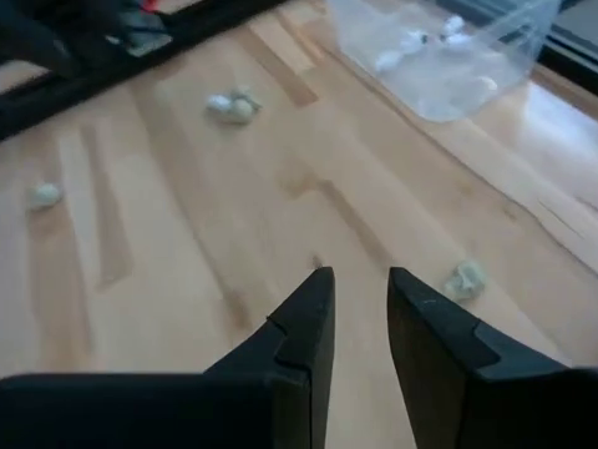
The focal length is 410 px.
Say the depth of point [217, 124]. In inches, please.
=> Judging by eye, point [217, 124] is 16.6 inches from the camera.
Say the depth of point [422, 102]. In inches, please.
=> Judging by eye, point [422, 102] is 14.3 inches from the camera.
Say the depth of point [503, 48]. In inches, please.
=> Judging by eye, point [503, 48] is 14.7 inches from the camera.
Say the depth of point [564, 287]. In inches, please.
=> Judging by eye, point [564, 287] is 9.6 inches from the camera.
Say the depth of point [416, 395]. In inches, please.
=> Judging by eye, point [416, 395] is 3.2 inches from the camera.
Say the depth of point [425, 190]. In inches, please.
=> Judging by eye, point [425, 190] is 12.3 inches from the camera.
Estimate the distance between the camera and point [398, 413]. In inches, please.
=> Point [398, 413] lies at roughly 9.1 inches from the camera.
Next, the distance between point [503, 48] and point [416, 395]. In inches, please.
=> The segment joining point [503, 48] and point [416, 395] has a length of 15.7 inches.
